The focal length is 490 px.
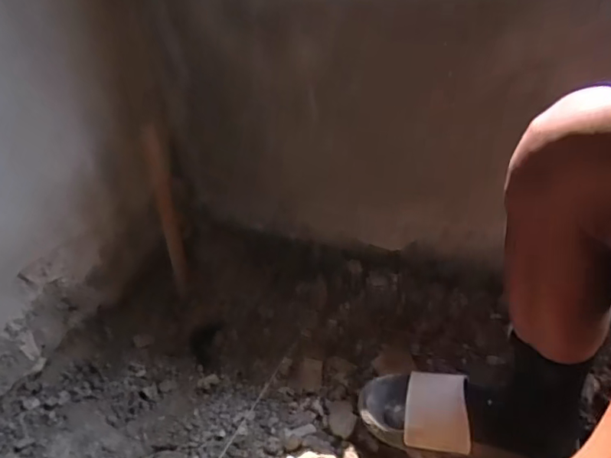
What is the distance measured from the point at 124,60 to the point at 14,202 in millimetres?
318

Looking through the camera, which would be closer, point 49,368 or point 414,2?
point 414,2

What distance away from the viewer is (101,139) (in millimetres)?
838

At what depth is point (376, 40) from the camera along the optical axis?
2.472ft

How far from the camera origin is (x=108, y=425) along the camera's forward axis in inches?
28.07

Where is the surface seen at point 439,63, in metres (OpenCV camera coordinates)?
(0.201, -0.248, 0.738)

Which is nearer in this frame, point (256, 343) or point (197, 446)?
point (197, 446)

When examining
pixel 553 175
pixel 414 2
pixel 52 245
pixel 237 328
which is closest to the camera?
pixel 553 175

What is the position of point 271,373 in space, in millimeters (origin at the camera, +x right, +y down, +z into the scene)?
(-53, 223, 763)

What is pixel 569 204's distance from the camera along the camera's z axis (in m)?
0.387

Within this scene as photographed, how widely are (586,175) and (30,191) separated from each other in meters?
0.712

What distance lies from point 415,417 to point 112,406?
17.68 inches

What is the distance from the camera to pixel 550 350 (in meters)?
0.489

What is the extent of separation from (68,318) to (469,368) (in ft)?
2.111

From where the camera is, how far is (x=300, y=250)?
966 mm

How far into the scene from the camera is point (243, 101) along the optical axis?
0.908 meters

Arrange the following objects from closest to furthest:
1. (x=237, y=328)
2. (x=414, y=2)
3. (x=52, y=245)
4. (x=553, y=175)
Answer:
(x=553, y=175)
(x=414, y=2)
(x=52, y=245)
(x=237, y=328)

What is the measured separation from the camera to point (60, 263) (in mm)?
774

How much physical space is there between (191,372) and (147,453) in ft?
0.486

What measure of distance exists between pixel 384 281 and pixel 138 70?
58.1 centimetres

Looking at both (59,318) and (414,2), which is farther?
(59,318)

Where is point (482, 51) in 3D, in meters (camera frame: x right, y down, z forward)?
(0.252, -0.252, 0.703)

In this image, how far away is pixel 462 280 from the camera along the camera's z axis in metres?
0.836
